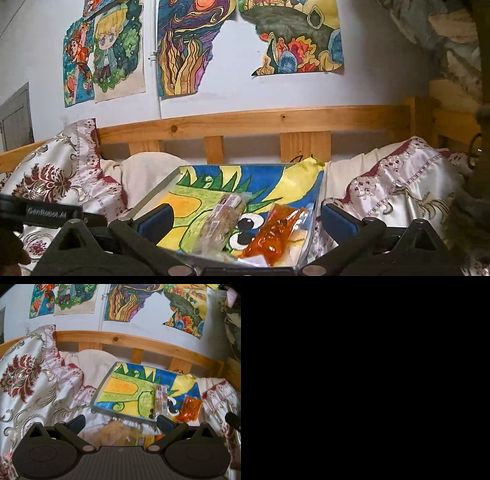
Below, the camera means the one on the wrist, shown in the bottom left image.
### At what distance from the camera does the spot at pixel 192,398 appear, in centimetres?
31.3 cm

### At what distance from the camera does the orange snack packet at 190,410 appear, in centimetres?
29.1 cm

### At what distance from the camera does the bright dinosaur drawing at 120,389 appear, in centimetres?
39.6 cm

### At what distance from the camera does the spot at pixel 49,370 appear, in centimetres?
35.2 cm

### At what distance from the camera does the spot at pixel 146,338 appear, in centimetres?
44.1 cm

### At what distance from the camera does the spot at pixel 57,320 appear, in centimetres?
46.4 cm

